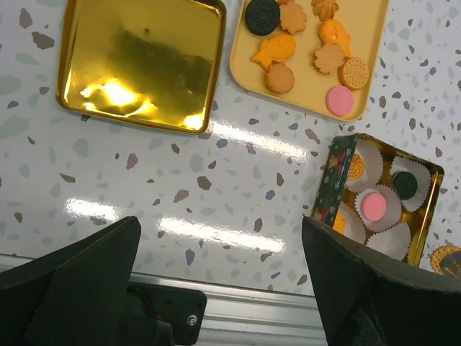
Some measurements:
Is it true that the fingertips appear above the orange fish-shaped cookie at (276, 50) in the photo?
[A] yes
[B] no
[B]
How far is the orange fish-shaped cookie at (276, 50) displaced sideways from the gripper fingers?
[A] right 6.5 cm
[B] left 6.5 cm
[A]
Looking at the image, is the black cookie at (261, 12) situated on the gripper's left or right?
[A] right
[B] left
[A]
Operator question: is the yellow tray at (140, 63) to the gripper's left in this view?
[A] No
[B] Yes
[B]
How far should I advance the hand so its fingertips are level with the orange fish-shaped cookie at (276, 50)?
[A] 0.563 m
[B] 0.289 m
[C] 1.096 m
[B]
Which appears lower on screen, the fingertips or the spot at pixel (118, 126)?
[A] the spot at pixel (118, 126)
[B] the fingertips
[B]
